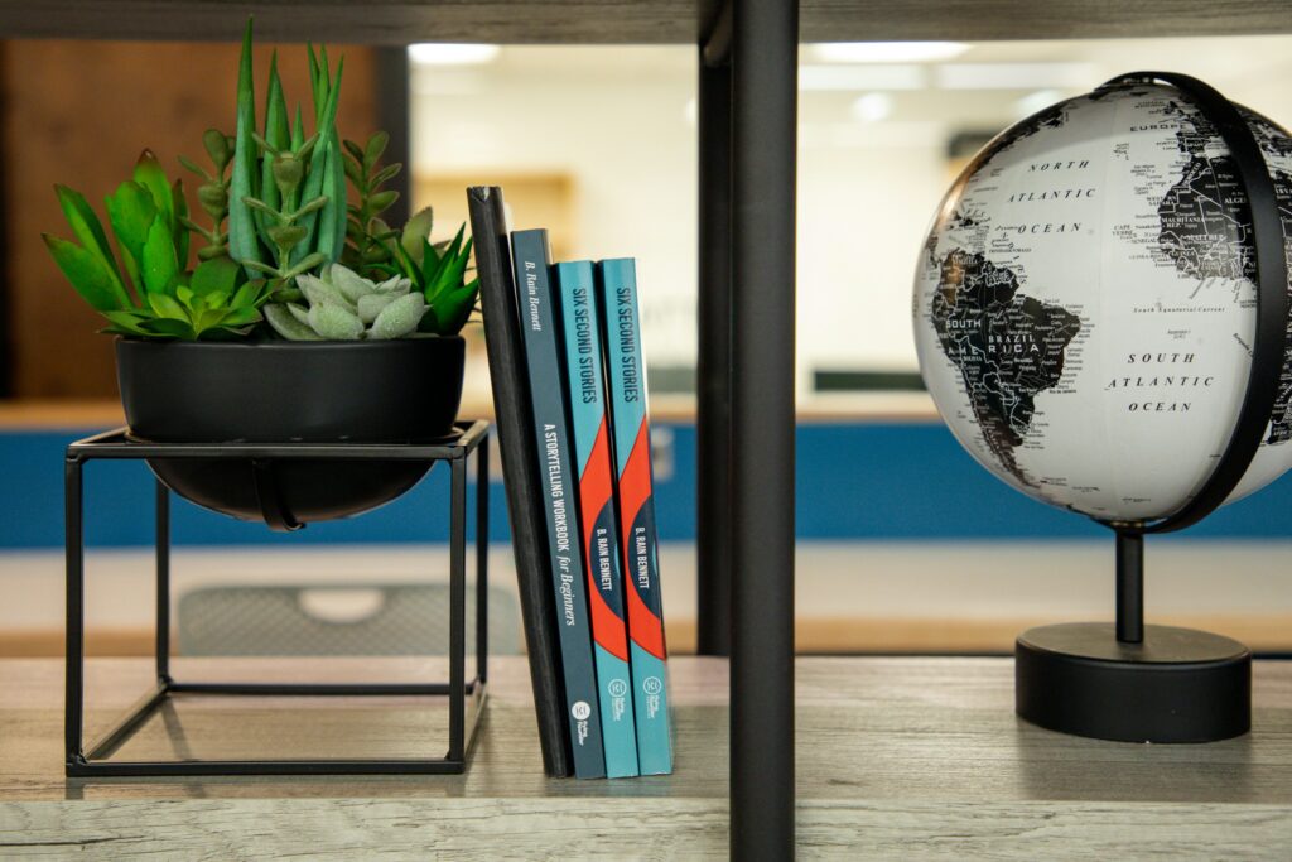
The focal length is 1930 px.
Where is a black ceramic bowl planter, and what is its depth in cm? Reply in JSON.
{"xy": [289, 417], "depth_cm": 85.2}
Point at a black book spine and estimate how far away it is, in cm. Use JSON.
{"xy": [519, 471], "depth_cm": 84.1}
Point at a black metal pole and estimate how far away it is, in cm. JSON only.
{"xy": [710, 357], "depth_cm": 106.5}
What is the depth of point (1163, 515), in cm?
90.9
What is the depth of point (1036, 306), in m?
0.874
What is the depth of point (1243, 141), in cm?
86.3
